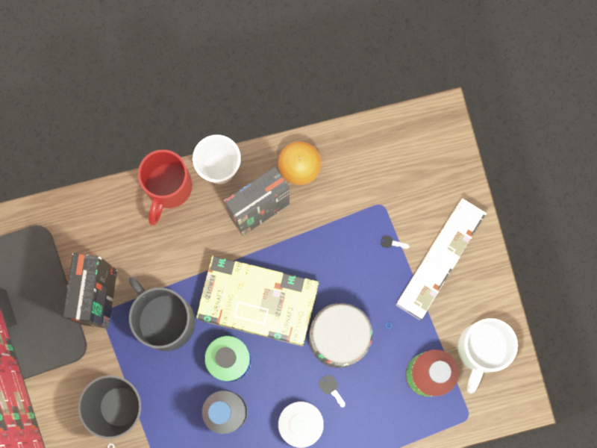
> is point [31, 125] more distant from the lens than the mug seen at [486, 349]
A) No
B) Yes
B
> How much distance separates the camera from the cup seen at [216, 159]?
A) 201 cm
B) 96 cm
A
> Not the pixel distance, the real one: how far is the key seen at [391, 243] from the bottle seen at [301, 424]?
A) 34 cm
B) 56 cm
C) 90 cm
A
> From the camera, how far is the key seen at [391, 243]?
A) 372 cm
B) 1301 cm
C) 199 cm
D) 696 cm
C
